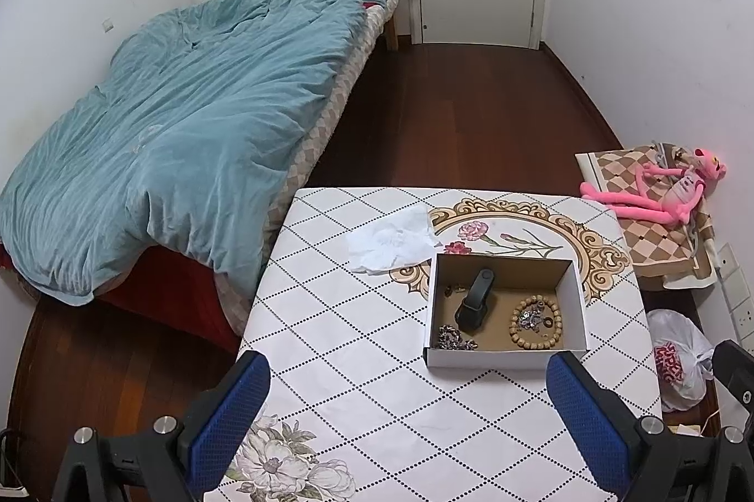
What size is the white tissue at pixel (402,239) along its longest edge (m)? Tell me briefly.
It measures roughly 0.128 m.
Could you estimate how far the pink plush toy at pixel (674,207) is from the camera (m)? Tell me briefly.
The depth is 0.707 m.
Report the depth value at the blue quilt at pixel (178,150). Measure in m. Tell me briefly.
The camera is 0.418 m from the blue quilt at pixel (178,150).
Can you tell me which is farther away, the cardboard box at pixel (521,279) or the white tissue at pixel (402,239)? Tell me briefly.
Looks like the white tissue.
